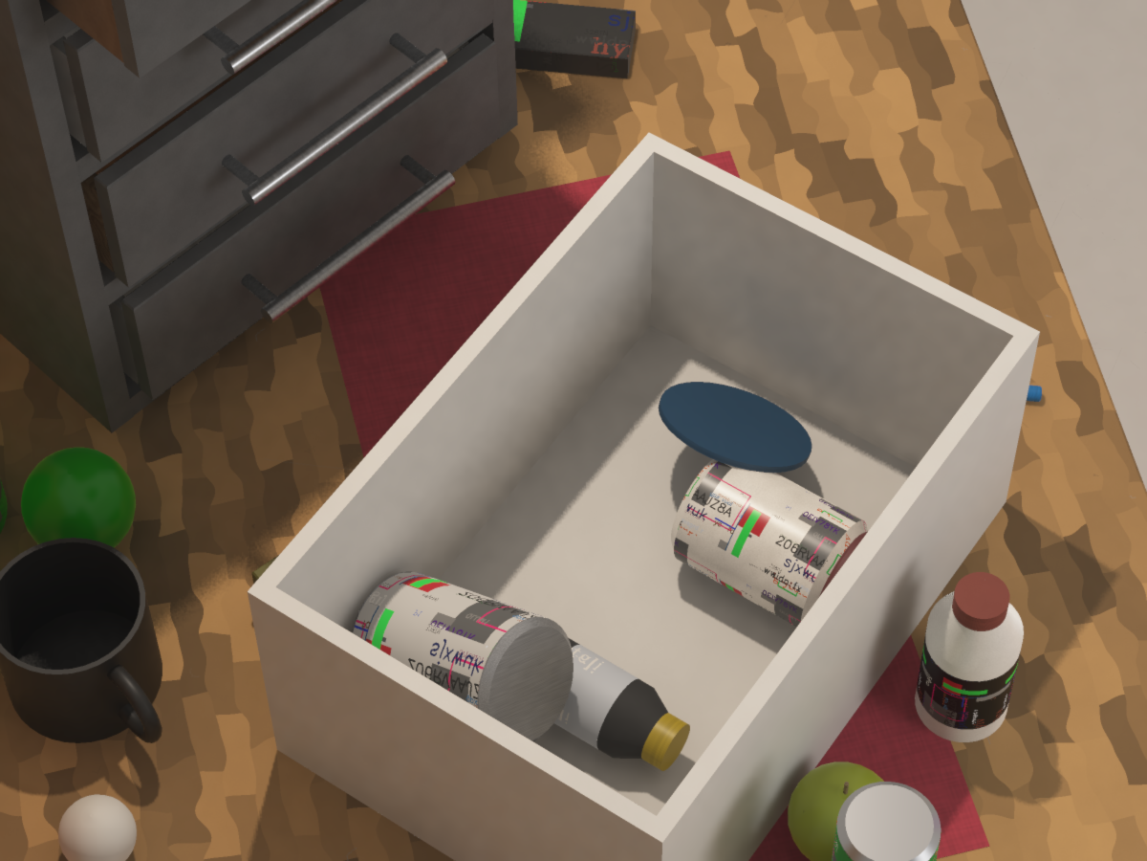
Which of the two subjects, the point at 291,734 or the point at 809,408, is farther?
the point at 809,408

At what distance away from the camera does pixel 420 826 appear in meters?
1.633

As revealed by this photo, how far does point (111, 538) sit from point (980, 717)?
513mm

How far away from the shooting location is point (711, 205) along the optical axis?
5.627 feet

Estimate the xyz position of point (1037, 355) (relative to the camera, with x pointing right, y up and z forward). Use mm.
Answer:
(289, 47, 1836)

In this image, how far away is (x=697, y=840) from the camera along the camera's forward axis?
1.514 m

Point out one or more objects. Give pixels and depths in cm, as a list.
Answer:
- box (573,38): 196.4 cm
- can (473,648): 158.9 cm

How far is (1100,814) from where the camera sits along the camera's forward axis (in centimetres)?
165.2

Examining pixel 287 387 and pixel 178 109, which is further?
pixel 287 387

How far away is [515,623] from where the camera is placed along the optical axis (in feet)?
5.225

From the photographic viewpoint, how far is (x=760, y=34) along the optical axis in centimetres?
199.2

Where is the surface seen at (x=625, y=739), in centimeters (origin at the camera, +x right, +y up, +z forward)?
(2.9, -17.2, 164.0)

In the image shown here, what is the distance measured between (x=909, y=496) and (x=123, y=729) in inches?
18.58

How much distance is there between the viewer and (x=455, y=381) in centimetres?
161.9

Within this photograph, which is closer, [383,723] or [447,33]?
[383,723]

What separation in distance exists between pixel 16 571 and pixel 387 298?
323mm

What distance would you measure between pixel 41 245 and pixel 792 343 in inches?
17.59

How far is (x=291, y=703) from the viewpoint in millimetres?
1617
